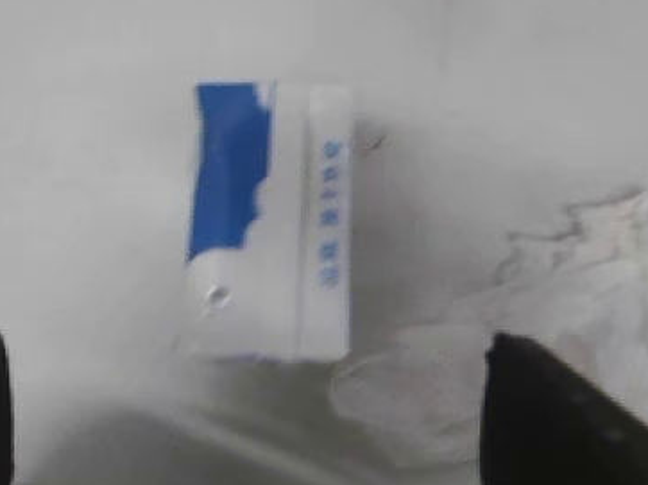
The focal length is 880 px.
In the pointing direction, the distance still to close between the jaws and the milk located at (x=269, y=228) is 70 mm.
